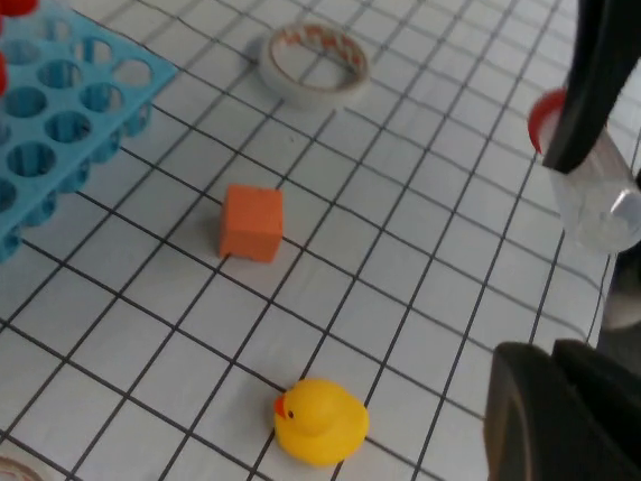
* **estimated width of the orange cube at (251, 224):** 3.8 centimetres
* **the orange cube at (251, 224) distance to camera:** 41.4 centimetres
